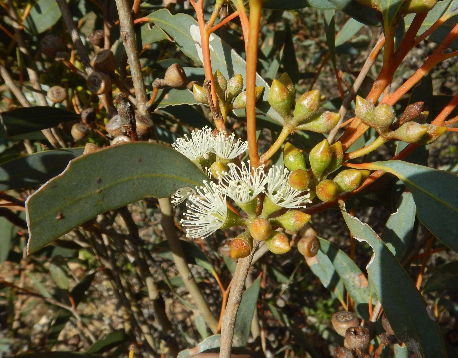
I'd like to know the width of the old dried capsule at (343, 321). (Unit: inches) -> The old dried capsule at (343, 321): about 0.4 inches.
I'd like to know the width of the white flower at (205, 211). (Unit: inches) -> The white flower at (205, 211): about 0.8 inches.
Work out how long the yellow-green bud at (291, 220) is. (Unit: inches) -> I'd say 0.5 inches.
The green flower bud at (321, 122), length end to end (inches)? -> Somewhere around 0.6 inches.
